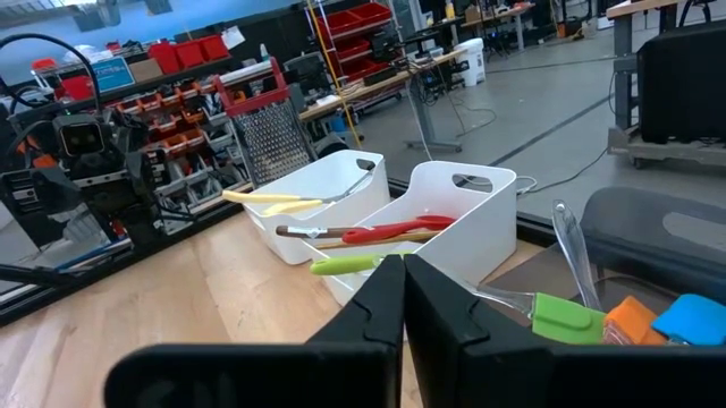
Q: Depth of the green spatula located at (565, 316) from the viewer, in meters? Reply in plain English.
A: In camera coordinates, the green spatula located at (565, 316) has a depth of 0.237 meters.
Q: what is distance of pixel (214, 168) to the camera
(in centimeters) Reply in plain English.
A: Pixel (214, 168) is at a depth of 235.2 centimeters.
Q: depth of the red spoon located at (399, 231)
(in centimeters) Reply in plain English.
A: The red spoon located at (399, 231) lies at roughly 37.0 centimeters from the camera.
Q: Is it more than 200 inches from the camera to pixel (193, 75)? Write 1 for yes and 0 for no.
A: 0
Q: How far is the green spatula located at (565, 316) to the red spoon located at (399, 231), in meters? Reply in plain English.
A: The distance of the green spatula located at (565, 316) from the red spoon located at (399, 231) is about 0.170 meters.
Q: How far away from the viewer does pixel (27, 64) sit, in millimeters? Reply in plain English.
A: In camera coordinates, pixel (27, 64) has a depth of 3187 millimeters.
